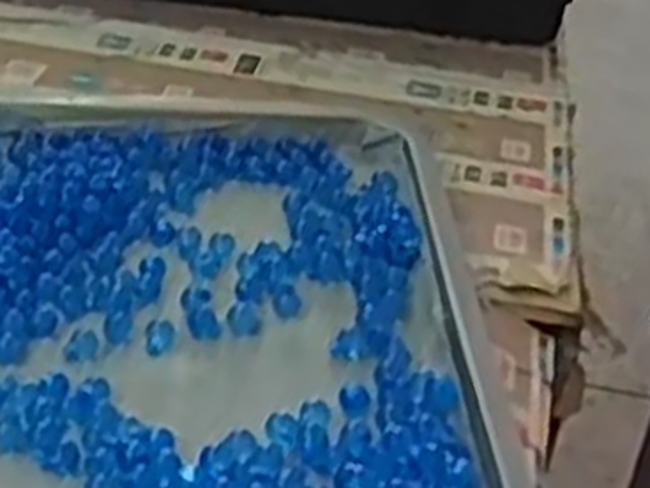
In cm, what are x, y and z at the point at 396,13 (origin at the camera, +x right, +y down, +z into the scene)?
(4.5, -14.6, 82.2)

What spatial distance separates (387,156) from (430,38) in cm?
19.3

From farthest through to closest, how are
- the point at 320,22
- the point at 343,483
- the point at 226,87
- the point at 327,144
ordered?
the point at 320,22, the point at 226,87, the point at 327,144, the point at 343,483

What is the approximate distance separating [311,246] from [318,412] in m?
0.115

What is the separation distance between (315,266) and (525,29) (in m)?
0.312

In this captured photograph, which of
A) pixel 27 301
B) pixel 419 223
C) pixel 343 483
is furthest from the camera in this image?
pixel 419 223

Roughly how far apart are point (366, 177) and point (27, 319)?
19.2cm

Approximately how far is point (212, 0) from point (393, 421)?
41.0 centimetres

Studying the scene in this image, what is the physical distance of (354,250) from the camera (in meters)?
0.593

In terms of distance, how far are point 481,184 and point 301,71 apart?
0.151 meters

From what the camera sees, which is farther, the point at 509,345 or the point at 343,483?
the point at 509,345

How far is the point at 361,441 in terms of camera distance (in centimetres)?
48.9

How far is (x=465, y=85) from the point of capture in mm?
772

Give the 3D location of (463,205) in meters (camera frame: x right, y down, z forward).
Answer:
(0.068, -0.019, 0.650)

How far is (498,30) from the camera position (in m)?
0.828

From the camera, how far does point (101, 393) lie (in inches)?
19.62

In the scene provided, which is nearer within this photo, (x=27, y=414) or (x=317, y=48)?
(x=27, y=414)

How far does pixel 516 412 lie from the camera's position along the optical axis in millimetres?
538

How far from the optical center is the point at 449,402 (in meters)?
0.511

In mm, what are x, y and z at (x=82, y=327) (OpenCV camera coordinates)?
(-100, 35, 532)

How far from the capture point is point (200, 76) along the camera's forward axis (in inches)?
29.73

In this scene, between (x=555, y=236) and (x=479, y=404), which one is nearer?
(x=479, y=404)

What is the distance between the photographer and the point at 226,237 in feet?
1.933
